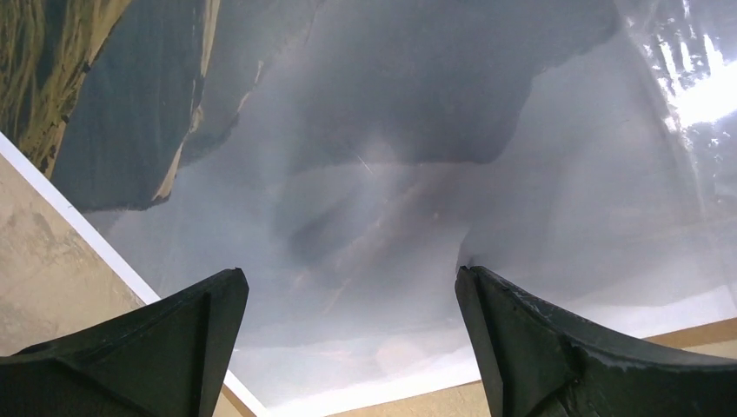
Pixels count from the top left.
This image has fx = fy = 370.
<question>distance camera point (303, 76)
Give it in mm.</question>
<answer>135 mm.</answer>
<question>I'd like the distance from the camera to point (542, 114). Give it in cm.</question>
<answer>12.2 cm.</answer>
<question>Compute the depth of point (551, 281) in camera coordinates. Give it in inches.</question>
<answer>5.9 in.</answer>
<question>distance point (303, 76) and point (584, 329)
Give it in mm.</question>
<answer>117 mm.</answer>
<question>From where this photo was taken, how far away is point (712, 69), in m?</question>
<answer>0.106 m.</answer>
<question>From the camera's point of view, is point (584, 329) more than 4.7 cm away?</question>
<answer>Yep.</answer>
